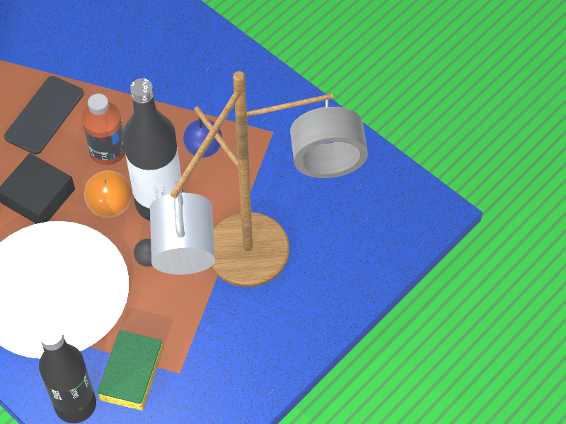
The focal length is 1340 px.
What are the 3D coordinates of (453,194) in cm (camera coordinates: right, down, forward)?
(26.6, -2.7, 208.7)

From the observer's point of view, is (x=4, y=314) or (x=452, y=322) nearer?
(x=4, y=314)

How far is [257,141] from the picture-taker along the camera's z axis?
2137mm

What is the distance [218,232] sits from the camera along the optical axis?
2.036 m

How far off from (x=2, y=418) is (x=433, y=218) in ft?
3.690

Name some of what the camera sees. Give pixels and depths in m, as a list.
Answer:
- ball (197, 137): 1.906 m
- mug (182, 234): 1.622 m

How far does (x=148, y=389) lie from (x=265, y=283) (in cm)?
23.9

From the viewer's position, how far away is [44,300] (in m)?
1.989

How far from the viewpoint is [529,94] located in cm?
314.4

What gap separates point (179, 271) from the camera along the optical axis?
1.685m

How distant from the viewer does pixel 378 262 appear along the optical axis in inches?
79.77

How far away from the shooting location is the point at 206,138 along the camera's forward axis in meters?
1.627

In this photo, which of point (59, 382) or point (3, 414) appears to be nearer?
point (59, 382)

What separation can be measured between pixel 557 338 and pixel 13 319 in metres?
1.301

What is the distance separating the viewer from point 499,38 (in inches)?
127.07

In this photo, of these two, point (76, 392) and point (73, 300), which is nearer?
point (76, 392)

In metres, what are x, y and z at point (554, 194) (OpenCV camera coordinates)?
(0.608, -0.039, 3.004)

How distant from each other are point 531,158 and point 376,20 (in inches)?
20.71
